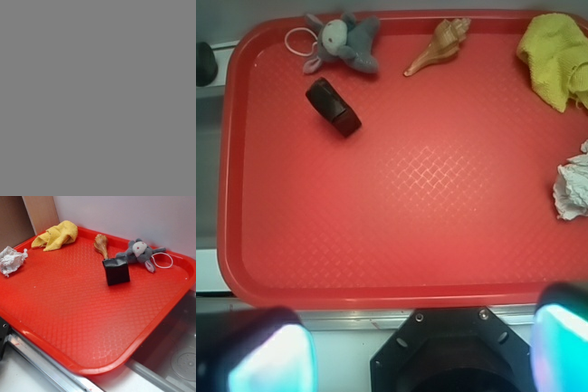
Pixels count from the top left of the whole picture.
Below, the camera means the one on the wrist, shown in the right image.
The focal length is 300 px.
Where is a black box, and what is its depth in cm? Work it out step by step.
Position in the image: (332, 108)
Endpoints: (323, 117), (342, 99)
Apparent span = √((342 - 323)² + (117 - 99)²) = 26 px
True span ≈ 2.5 cm
Distance from the camera = focal length × true span / apparent span = 300 × 2.5 / 26 = 28.8 cm
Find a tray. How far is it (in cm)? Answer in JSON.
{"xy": [423, 236], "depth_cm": 29.6}
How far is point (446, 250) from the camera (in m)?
0.295
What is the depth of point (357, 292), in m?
0.284
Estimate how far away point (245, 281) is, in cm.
28.2
